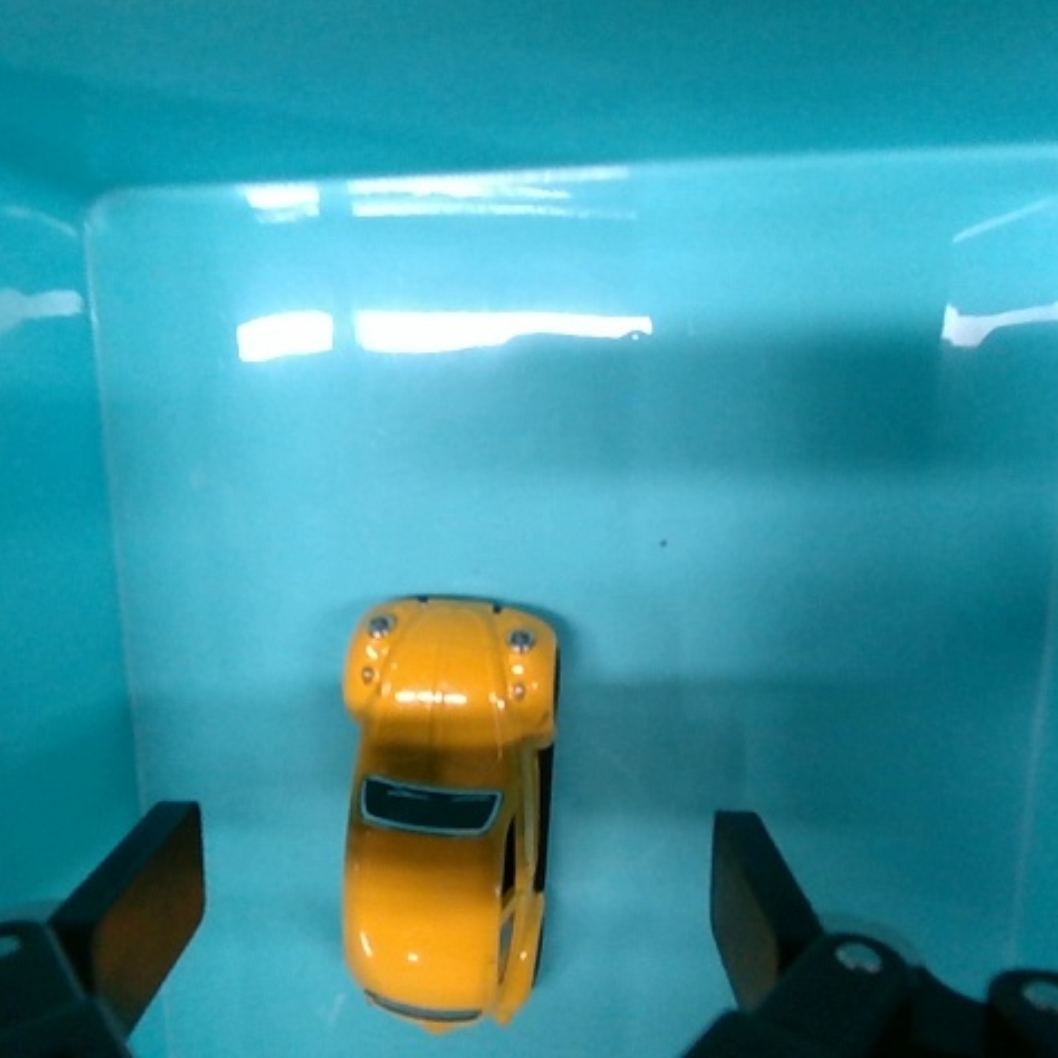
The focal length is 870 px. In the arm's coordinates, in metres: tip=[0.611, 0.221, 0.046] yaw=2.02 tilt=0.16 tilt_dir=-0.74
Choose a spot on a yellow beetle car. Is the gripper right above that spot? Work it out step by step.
Yellow beetle car: at (440, 824)
Spot straight below the gripper: (476, 817)
Error right in the image ≈ -0.008 m
Error up in the image ≈ -0.002 m
Image right, in the arm's axes = (cos(yaw), sin(yaw)) = (cos(2.02), sin(2.02)) = (-0.434, 0.901)
Image up, in the arm's axes = (-sin(yaw), cos(yaw)) = (-0.901, -0.434)
Move = error right × image right + error up × image up = -0.008 × (-0.434, 0.901) + (-0.002) × (-0.901, -0.434) = (0.005, -0.006) m
Goal = tip + move = (0.611, 0.221) + (0.005, -0.006) = (0.616, 0.215) m
Distance to move = √(0.005² + (-0.006)²) = 0.008 m
Lined up (within 0.02 m)? 0.008 < 0.02, so yes
